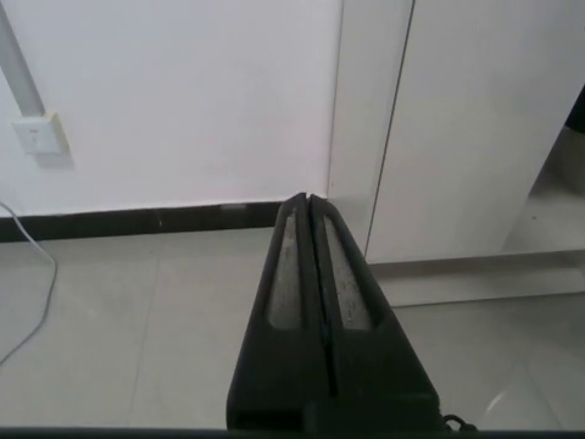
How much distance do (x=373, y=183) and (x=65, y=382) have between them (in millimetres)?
532

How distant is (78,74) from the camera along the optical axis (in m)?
0.62

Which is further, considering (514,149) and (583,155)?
(583,155)

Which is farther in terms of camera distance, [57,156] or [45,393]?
[57,156]

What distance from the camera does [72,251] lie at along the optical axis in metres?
0.77

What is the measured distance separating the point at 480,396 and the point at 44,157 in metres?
0.81

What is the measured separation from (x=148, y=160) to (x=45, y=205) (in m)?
0.23

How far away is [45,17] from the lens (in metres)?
0.57

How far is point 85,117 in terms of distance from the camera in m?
0.66

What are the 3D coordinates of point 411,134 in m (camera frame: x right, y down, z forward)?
(0.139, -0.100, 0.482)

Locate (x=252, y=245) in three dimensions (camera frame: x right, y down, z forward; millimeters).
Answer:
(-82, 53, 805)

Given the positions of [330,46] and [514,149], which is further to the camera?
[330,46]

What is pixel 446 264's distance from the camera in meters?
0.76

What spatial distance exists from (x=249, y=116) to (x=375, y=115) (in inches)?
11.18

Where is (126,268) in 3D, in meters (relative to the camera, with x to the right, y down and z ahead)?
(-0.317, 0.094, 0.744)

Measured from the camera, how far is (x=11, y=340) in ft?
2.05

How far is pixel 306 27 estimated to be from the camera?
0.62 metres

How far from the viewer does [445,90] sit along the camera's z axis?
1.486 ft

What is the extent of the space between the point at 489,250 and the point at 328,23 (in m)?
0.43

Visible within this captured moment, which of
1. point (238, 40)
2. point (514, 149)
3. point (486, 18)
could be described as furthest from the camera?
point (238, 40)

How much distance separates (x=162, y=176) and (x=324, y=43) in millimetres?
371

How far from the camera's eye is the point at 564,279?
753 mm

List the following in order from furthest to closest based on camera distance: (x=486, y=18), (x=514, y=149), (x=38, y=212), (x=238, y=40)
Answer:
(x=38, y=212) > (x=238, y=40) > (x=514, y=149) > (x=486, y=18)
